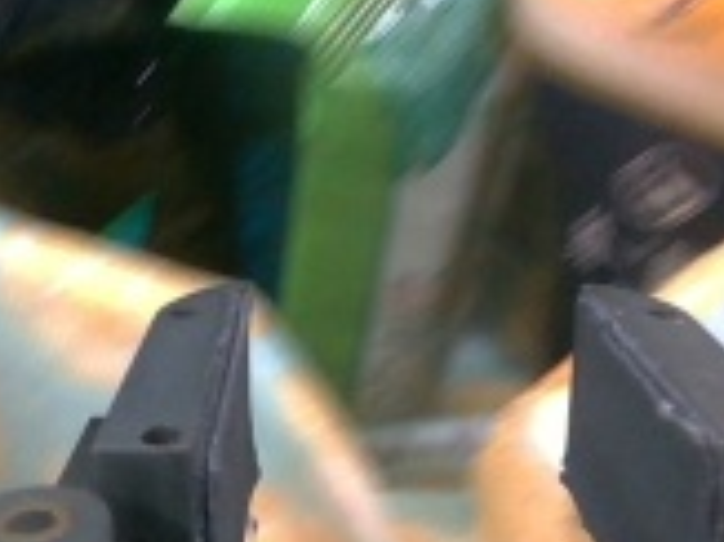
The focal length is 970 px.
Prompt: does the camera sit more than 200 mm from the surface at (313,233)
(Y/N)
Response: N.

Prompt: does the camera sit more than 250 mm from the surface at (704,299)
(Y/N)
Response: N.

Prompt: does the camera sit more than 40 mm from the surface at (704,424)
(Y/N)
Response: Y.

